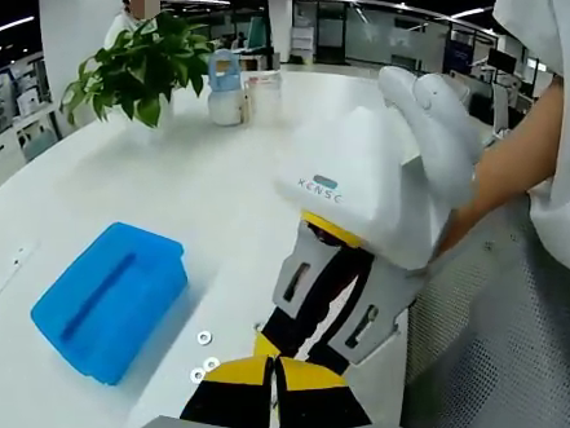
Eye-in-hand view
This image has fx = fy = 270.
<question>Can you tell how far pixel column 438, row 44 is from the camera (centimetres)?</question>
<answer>around 371.0 centimetres</answer>
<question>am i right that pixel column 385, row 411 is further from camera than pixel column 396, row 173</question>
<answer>yes</answer>
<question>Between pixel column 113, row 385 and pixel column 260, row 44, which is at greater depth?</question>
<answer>pixel column 260, row 44</answer>
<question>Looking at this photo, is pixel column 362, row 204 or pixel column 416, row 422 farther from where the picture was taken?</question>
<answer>pixel column 416, row 422</answer>
